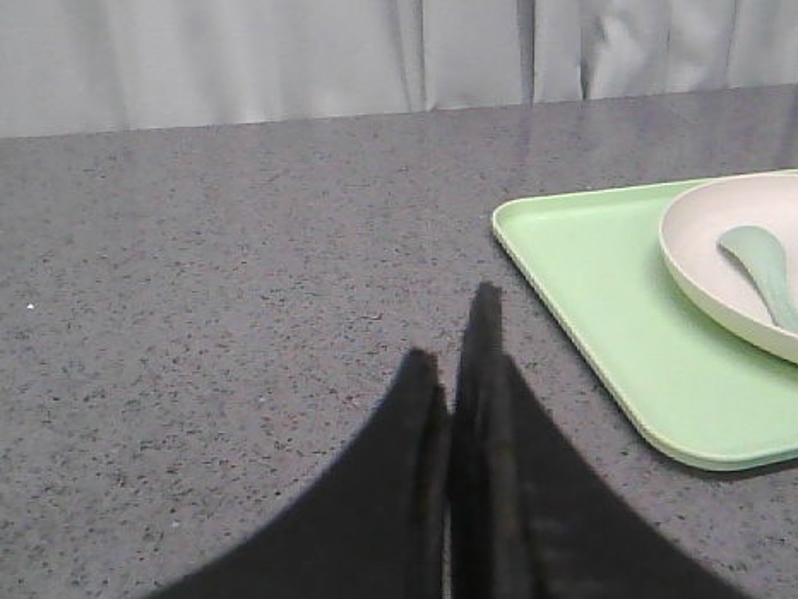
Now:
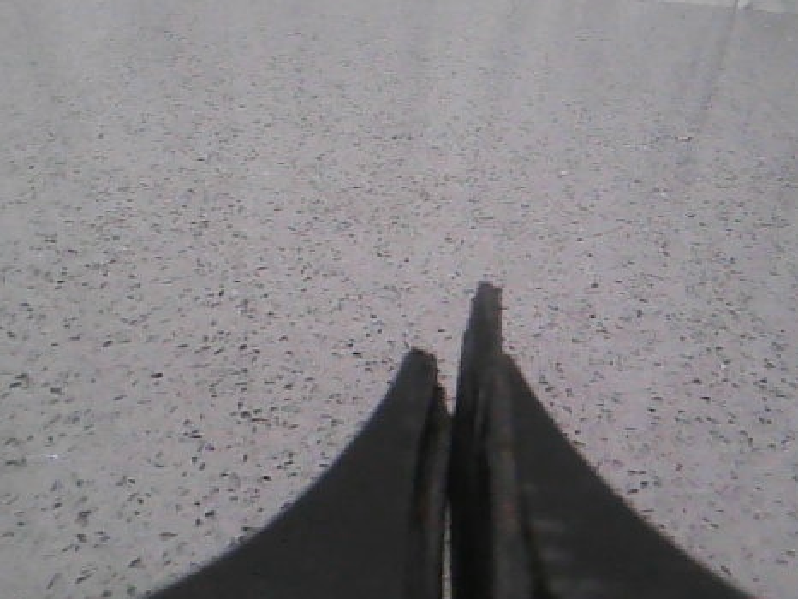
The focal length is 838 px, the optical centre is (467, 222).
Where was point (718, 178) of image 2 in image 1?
hidden
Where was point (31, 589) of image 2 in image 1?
out of view
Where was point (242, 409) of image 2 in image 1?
out of view
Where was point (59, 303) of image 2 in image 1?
out of view
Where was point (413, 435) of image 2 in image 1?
on the gripper
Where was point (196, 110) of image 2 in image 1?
out of view
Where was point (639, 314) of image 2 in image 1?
hidden
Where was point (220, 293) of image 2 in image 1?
out of view
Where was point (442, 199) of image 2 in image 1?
[140, 478]
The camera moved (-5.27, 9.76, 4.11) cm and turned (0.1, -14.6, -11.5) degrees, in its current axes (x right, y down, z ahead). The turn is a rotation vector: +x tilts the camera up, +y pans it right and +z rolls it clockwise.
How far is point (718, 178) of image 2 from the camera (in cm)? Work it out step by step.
In image 1: hidden, so can't triangulate
Estimated depth ≈ 38.5 cm
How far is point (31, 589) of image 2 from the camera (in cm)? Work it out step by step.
In image 1: out of view, so can't triangulate
Estimated depth ≈ 16.8 cm
